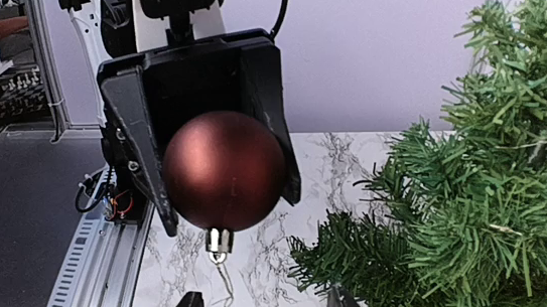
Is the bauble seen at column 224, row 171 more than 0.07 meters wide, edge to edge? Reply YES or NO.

NO

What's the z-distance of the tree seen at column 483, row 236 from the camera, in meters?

roughly 0.114 meters

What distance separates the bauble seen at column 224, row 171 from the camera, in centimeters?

roughly 11.7 centimeters

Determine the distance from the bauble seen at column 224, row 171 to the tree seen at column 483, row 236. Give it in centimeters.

roughly 10.4 centimeters

